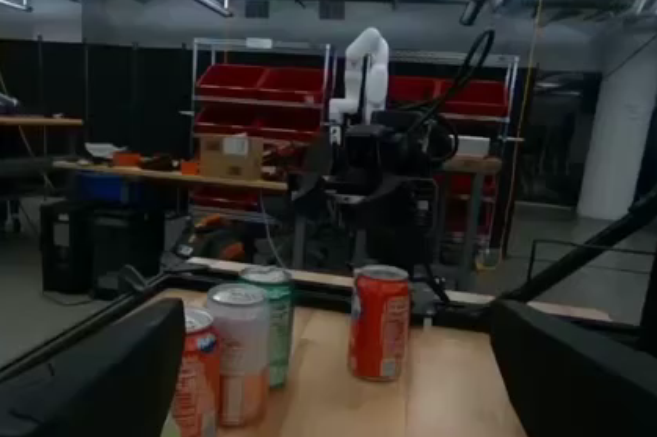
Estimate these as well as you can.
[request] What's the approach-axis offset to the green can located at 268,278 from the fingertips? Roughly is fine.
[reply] 38 centimetres
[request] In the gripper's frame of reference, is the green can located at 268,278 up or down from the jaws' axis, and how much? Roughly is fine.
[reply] 16 centimetres down
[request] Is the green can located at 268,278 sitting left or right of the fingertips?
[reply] left
